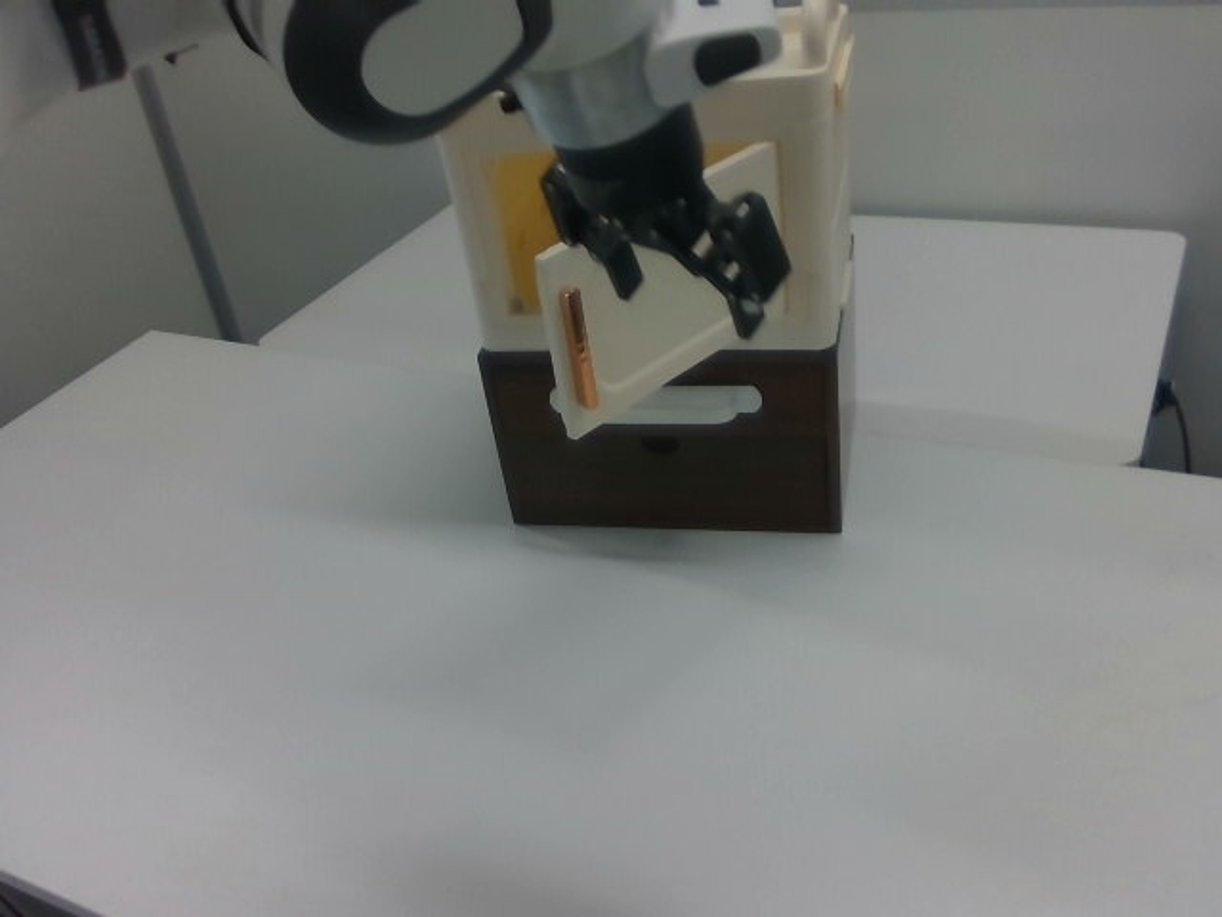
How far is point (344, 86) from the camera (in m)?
0.469
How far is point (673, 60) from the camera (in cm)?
54.0
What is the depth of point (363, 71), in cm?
46.3
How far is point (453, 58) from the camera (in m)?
0.475
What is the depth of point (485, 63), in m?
0.483
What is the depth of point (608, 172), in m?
0.588
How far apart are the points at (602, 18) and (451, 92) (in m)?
0.081
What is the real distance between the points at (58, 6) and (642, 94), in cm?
25.9
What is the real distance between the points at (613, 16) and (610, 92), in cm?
3.6
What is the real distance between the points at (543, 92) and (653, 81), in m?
0.052
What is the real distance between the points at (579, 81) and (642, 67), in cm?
3.1
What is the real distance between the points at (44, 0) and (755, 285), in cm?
36.5
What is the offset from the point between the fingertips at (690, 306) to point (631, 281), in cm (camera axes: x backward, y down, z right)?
-1.6, -1.8, -3.7
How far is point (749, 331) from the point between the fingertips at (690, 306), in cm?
5.0
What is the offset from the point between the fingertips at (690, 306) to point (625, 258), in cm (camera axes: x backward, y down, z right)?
-0.3, -3.0, -4.0
